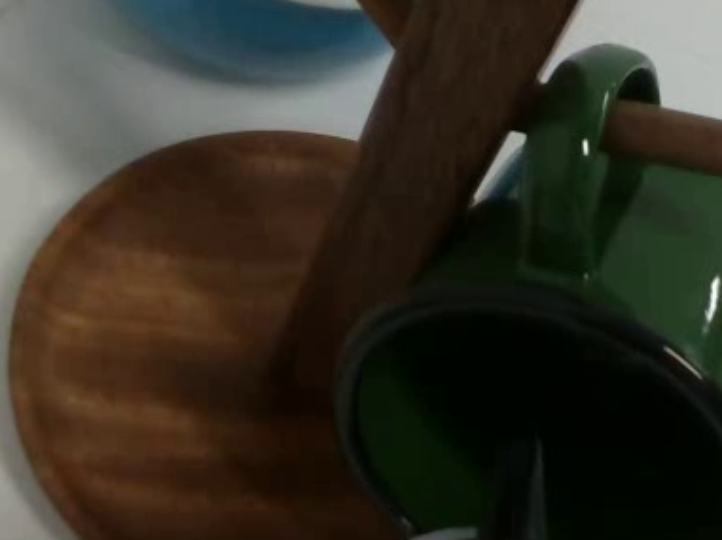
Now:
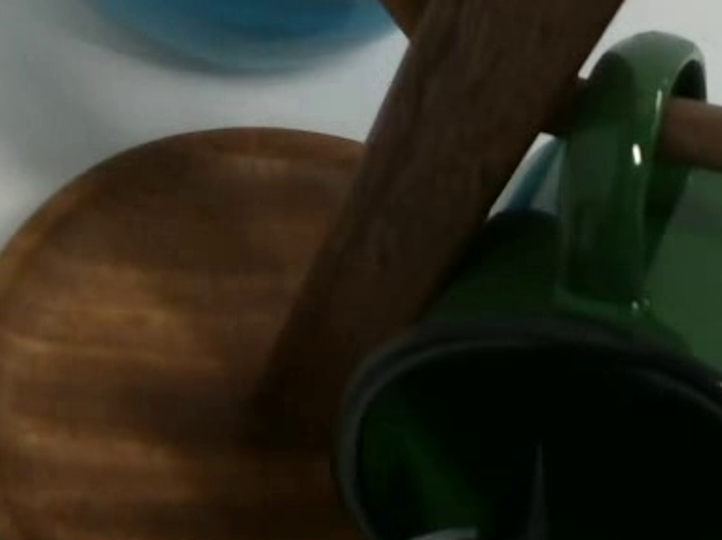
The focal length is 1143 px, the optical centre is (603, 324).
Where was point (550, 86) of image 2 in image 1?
[510, 88]
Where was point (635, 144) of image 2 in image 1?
[585, 138]
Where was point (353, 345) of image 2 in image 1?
[353, 319]
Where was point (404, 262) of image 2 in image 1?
[395, 243]
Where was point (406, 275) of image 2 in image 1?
[397, 255]
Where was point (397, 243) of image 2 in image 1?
[388, 226]
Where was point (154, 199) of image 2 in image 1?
[182, 193]
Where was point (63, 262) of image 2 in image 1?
[101, 247]
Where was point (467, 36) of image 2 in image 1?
[440, 46]
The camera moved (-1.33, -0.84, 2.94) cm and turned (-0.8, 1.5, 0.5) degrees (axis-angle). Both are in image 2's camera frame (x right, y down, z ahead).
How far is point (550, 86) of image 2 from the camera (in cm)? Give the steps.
In image 1: (510, 88)
Lens distortion: small
With the camera's turn undone = (510, 88) rotated by (0.8, -1.5, -0.5) degrees = (477, 72)
Disparity in x = 477 - 550 = -73 px
Pixels from centre = 477 - 603 = -126 px
Depth = (focal length * move right - pixels from centre * move ahead) / disparity = (1143 * (-1.33) - (-126) * 2.94) / (-73) = (-1520.19 - (-370.44)) / (-73) = -1149.75 / (-73) = 15.8 cm
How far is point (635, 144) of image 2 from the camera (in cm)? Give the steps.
In image 1: (585, 138)
Lens distortion: small
With the camera's turn undone = (585, 138) rotated by (0.8, -1.5, -0.5) degrees = (553, 122)
Disparity in x = 553 - 635 = -82 px
Pixels from centre = 553 - 603 = -50 px
Depth = (focal length * move right - pixels from centre * move ahead) / disparity = (1143 * (-1.33) - (-50) * 2.94) / (-82) = (-1520.19 - (-147)) / (-82) = -1373.19 / (-82) = 16.7 cm
